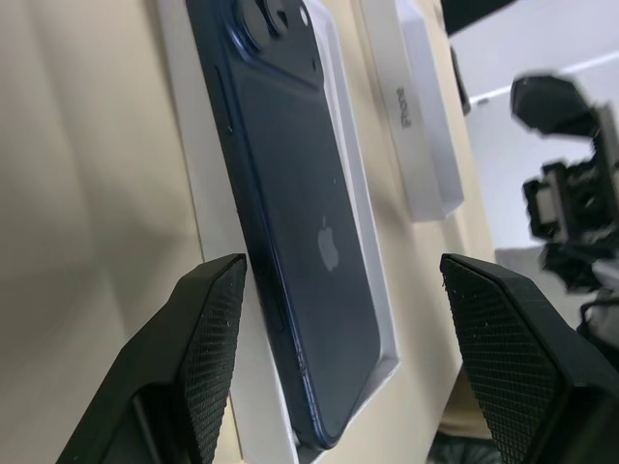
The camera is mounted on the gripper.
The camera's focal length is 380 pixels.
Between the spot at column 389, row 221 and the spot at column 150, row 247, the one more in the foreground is the spot at column 150, row 247.
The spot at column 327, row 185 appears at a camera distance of 15.5 cm.
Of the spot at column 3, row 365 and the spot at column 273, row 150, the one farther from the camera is the spot at column 273, row 150.
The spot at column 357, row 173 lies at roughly 20.7 cm from the camera.
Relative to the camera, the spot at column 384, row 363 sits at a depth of 18.3 cm.
